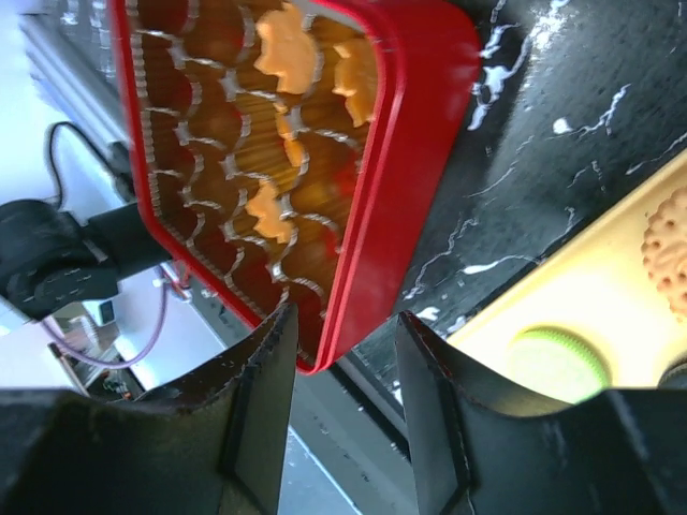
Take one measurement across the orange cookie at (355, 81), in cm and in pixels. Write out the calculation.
Real size ≈ 3.2 cm
Opposite edges: (355, 39), (355, 126)
Apparent size = 126 - 39 = 87 px
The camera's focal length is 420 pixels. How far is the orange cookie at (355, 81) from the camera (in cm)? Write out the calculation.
Distance = focal length · real size / apparent size = 420 · 3.2 / 87 = 15.4 cm
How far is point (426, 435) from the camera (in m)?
0.091
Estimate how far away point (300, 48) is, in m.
0.179
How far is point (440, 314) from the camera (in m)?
0.229
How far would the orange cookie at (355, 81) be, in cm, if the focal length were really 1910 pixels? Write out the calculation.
Distance = focal length · real size / apparent size = 1910 · 3.2 / 87 = 70.3 cm
